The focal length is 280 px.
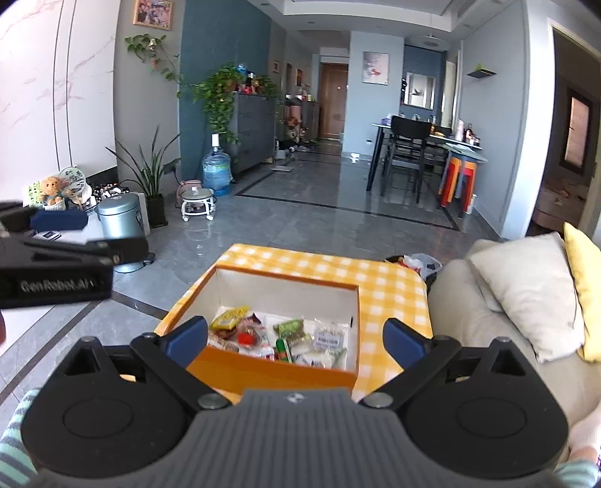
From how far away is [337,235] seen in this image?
189.7 centimetres

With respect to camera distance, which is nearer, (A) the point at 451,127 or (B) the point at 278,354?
(B) the point at 278,354

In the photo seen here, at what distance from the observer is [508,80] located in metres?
1.599

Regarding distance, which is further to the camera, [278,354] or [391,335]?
[278,354]

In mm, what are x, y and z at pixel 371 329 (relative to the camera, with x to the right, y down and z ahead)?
(157, 162, 563)

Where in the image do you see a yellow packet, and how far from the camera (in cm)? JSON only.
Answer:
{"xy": [229, 317], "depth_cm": 52.2}

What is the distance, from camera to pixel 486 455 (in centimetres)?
3.3

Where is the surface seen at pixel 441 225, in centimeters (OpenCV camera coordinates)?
(124.9, -23.0, 219.9)

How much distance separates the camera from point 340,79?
479.4cm

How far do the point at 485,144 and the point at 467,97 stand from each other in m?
0.996

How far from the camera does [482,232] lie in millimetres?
2089

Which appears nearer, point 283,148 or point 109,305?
point 109,305

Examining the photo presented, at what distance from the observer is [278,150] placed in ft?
12.882

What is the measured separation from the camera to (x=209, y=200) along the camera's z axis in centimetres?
205.5

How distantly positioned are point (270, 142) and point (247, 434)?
3789 mm

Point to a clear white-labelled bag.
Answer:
[331, 338]

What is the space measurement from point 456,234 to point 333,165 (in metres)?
2.276

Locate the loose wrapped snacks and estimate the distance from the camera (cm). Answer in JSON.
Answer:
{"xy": [282, 333], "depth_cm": 50.3}

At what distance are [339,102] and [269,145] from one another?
98.50 inches

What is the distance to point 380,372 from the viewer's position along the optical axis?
46.2 centimetres

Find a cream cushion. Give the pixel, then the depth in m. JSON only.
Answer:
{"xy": [522, 293], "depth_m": 0.534}
